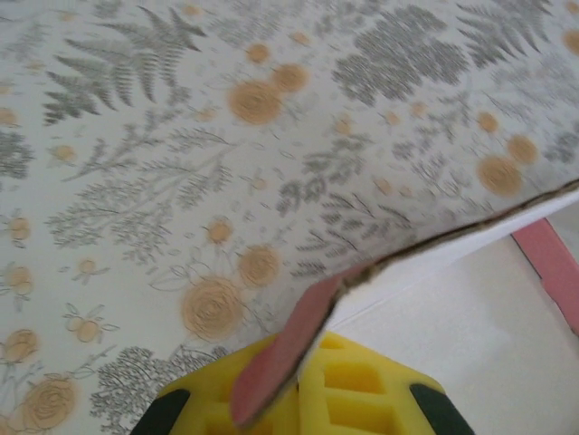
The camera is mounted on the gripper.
Say the depth of the paper box at <470, 344>. Report lengths in cm. Answer: 22.2 centimetres.
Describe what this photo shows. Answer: A yellow gripper with dark parts at its sides is at the bottom of the view, next to the edge of what looks like an open cardboard box with a white interior and pink parts. Behind it is a pale surface printed with grey leaves and orange flowers.
Find which of the spot at <475, 98> and the spot at <371, 210> lies farther from the camera. Answer: The spot at <475, 98>.
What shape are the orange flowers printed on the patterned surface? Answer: Roughly round
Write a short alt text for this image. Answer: A yellow gripper at the edge of an open pink and white cardboard box on a floral-patterned surface.
